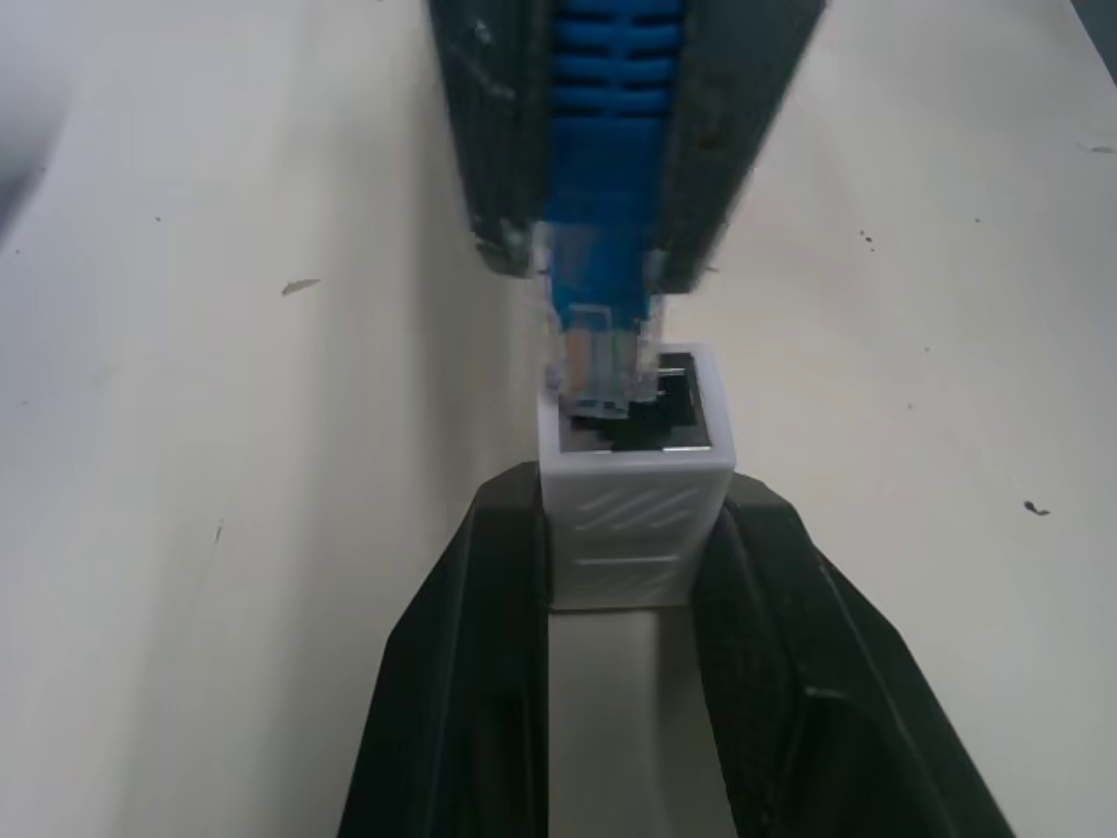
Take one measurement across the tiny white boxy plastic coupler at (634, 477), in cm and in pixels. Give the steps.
True size ≈ 2.0 cm
Edges: (542, 484), (733, 471)
Size in pixels = √((733 − 542)² + (484 − 471)²) = 191 px
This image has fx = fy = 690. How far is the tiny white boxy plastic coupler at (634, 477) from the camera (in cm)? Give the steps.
Distance = focal length × true size ÷ size in pixels = 690 × 2.0 ÷ 191 = 7.2 cm
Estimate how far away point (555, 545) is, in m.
0.081
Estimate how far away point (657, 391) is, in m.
0.074
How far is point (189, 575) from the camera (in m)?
0.101
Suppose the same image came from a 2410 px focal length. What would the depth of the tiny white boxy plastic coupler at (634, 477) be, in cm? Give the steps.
Distance = focal length × true size ÷ size in pixels = 2410 × 2.0 ÷ 191 = 25.2 cm
